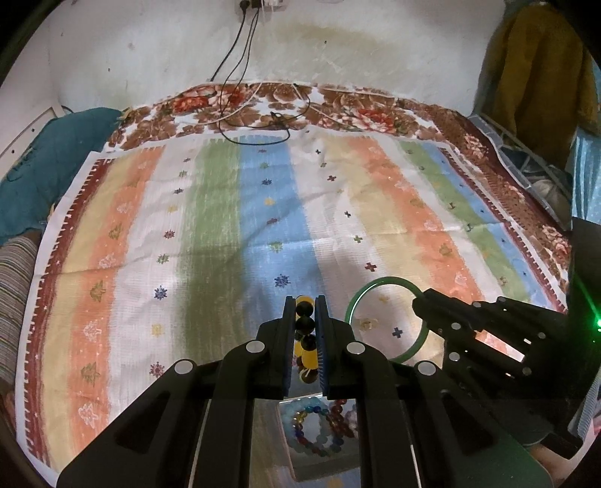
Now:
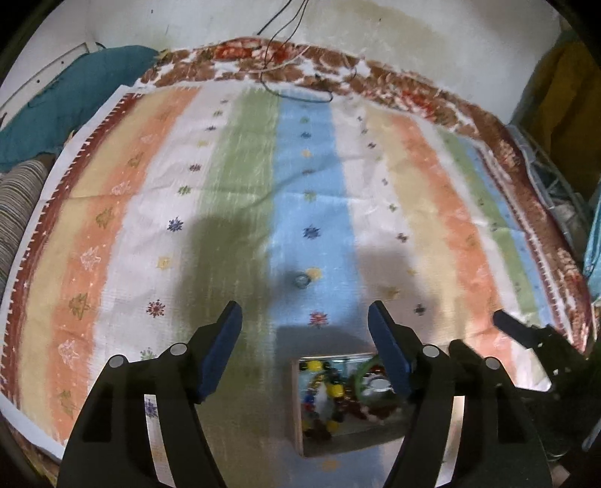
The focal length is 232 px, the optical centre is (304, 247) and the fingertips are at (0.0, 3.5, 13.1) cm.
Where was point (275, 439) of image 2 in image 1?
[278, 468]
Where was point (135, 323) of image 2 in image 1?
[142, 384]
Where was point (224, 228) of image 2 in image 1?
[204, 291]
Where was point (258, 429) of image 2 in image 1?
[262, 461]
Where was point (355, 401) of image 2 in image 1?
[341, 422]
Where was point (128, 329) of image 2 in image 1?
[137, 390]
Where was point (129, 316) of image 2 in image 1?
[136, 379]
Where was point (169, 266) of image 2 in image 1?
[162, 332]
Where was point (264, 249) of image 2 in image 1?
[241, 305]
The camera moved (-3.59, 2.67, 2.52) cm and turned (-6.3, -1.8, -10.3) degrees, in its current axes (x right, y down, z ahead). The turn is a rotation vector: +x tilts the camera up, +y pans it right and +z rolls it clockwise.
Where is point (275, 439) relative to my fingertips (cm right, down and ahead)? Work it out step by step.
Match in image 1: (278, 468)
Lens distortion: too large to triangulate
Estimated depth ≈ 17.1 cm
Right of the camera ≈ -2.9 cm
Down from the camera ≈ 19.2 cm
Offset = (right, down, depth) − fingertips = (-2.9, 19.2, 17.1) − (0.0, 3.5, 13.1) = (-2.9, 15.7, 4.0) cm
Between the fingers? no
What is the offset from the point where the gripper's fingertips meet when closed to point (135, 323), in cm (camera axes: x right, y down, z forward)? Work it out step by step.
Match in image 1: (142, 384)
Lens distortion: too large to triangulate
Estimated depth ≈ 19.7 cm
Right of the camera ≈ -18.8 cm
Down from the camera ≈ 8.5 cm
Offset = (right, down, depth) − fingertips = (-18.8, 8.5, 19.7) − (0.0, 3.5, 13.1) = (-18.8, 5.0, 6.6) cm
Between the fingers? no
